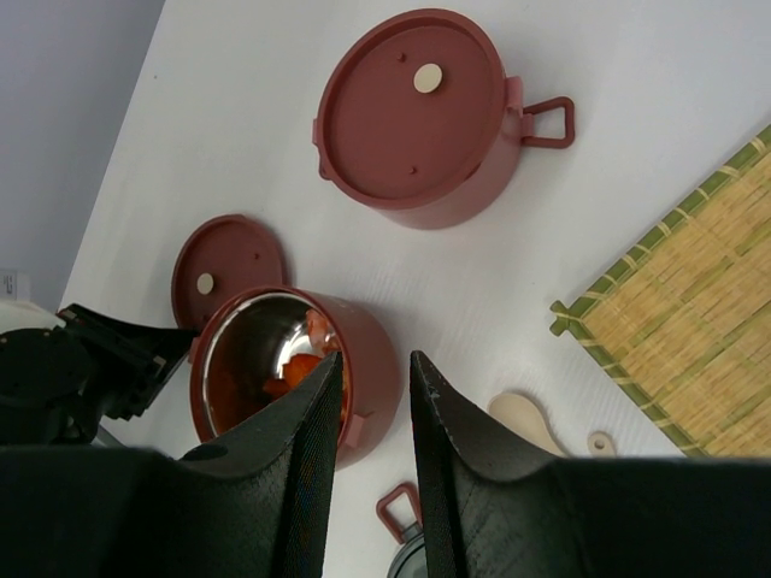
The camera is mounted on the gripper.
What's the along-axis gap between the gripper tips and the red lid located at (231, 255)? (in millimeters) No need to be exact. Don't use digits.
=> two hundred fifty-four millimetres
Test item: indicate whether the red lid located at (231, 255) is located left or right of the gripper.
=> left
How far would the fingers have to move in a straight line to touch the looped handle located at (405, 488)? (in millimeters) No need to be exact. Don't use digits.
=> two hundred fifty-nine millimetres
